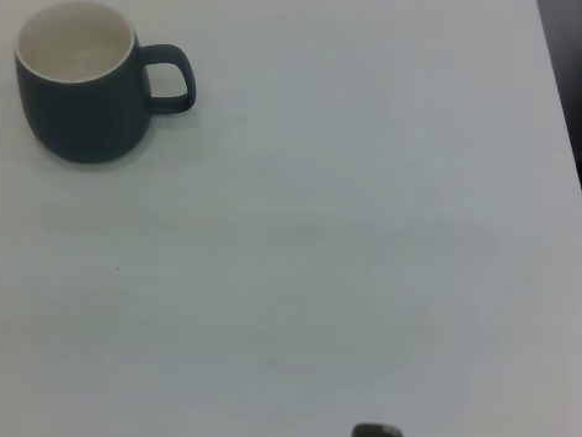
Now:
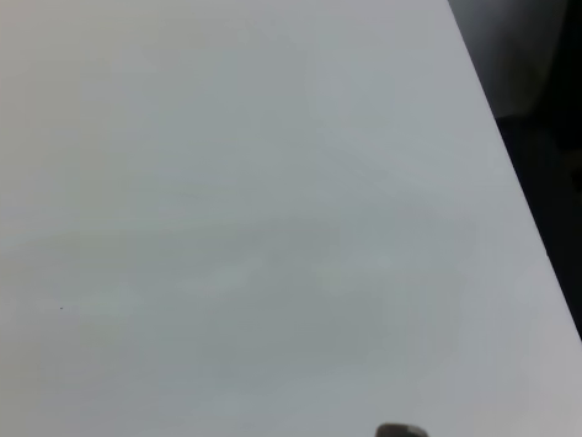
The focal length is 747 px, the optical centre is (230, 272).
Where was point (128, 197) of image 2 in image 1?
[196, 167]
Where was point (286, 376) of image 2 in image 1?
[323, 368]
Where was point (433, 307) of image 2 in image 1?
[480, 328]
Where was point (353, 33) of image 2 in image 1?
[444, 46]
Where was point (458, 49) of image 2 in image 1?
[546, 80]
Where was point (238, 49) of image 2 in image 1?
[326, 42]
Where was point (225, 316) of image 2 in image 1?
[273, 300]
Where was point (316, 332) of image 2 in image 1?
[360, 332]
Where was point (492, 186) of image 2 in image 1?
[559, 220]
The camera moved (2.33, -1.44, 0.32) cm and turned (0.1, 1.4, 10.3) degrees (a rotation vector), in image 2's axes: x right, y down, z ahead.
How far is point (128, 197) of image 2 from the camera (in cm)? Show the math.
Match in image 1: (196, 167)
Lens distortion: small
Without the rotation = (196, 167) rotated by (-0.1, -1.4, -10.3) degrees = (160, 178)
Parallax in x = 160 - 128 = 32 px
Pixels from centre = 160 - 230 = -70 px
Depth = (focal length * move right - pixels from centre * move ahead) / parallax = (747 * 2.33 - (-70) * 0.32) / 32 = (1740.51 - (-22.4)) / 32 = 1762.91 / 32 = 55.1 cm
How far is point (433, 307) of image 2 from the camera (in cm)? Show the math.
Match in image 1: (480, 328)
Lens distortion: small
Without the rotation = (480, 328) rotated by (-0.1, -1.4, -10.3) degrees = (466, 285)
Parallax in x = 466 - 433 = 33 px
Pixels from centre = 466 - 230 = 236 px
Depth = (focal length * move right - pixels from centre * move ahead) / parallax = (747 * 2.33 - 236 * 0.32) / 33 = (1740.51 - 75.52) / 33 = 1664.99 / 33 = 50.5 cm
